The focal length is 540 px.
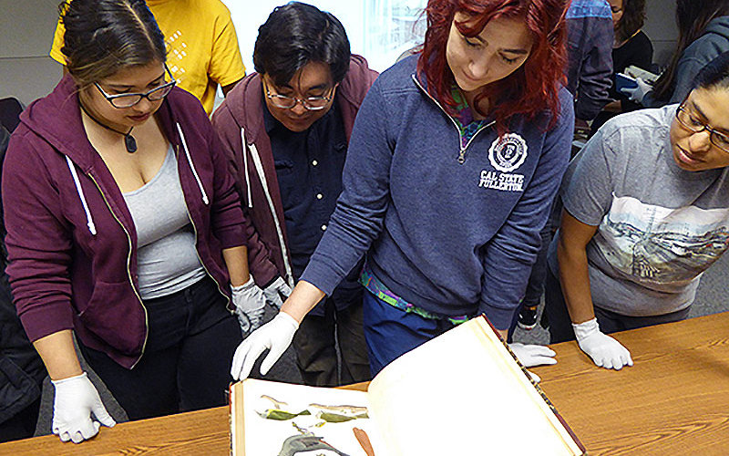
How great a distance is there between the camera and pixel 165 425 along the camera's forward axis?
0.89m

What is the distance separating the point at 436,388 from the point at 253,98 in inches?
33.1

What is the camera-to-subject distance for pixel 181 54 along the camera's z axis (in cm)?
153

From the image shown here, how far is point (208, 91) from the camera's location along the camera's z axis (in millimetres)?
1643

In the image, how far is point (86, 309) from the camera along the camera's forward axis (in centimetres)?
102

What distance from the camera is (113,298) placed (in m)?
1.02

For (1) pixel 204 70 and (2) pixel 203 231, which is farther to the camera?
(1) pixel 204 70

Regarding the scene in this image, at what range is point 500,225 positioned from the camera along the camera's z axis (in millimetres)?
950

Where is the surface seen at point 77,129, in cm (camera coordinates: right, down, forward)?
(-50, -17, 94)

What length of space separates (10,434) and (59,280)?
42 cm

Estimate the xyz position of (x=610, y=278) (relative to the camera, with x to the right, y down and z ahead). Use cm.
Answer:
(53, 11, 116)

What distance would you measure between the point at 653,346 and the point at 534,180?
1.55ft

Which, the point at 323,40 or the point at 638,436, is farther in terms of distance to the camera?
the point at 323,40

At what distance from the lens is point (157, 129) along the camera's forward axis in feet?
3.54

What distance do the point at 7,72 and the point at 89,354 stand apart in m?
2.20

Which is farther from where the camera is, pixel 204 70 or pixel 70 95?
pixel 204 70

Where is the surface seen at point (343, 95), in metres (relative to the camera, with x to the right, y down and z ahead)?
(-0.05, -0.32, 1.30)

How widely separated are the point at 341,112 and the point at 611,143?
2.04ft

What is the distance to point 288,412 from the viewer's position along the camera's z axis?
0.75 meters

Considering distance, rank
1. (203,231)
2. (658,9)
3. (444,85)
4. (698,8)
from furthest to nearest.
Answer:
(658,9) → (698,8) → (203,231) → (444,85)

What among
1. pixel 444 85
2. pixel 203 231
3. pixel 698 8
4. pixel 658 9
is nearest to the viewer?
pixel 444 85

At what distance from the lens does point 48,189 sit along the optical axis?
3.01 feet

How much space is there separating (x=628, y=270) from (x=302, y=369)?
91cm
